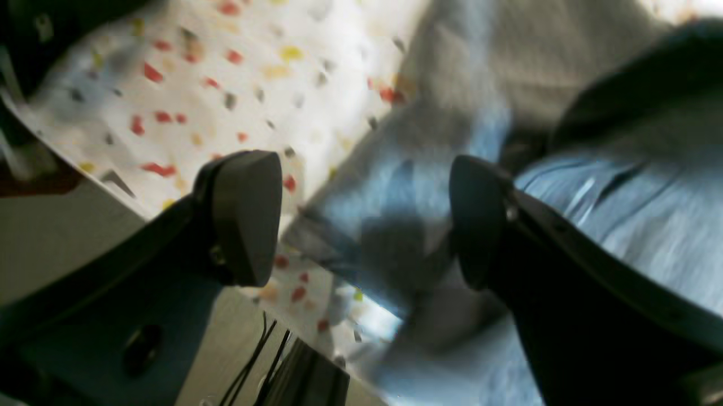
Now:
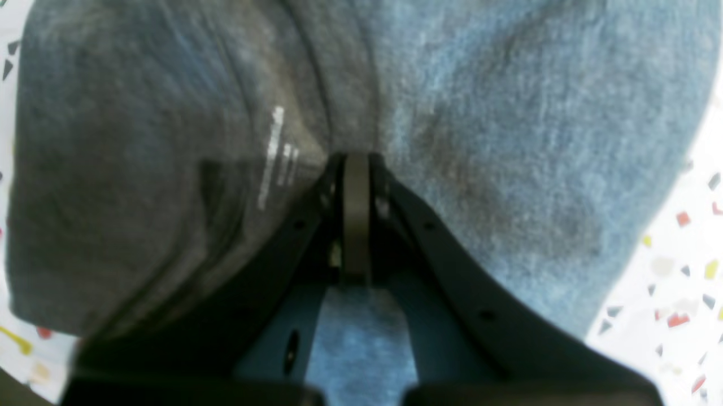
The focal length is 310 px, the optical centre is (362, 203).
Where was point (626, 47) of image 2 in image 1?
out of view
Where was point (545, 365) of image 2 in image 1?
on the gripper
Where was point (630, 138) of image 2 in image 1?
out of view
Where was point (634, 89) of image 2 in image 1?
out of view
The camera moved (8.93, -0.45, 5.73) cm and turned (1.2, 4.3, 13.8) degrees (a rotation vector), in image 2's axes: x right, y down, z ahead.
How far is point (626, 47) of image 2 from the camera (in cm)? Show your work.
In image 1: out of view, so can't triangulate
Depth by eye ≈ 11.7 cm
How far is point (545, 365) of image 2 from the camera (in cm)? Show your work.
In image 1: it moves with the camera, so can't triangulate
Depth by eye ≈ 4.9 cm
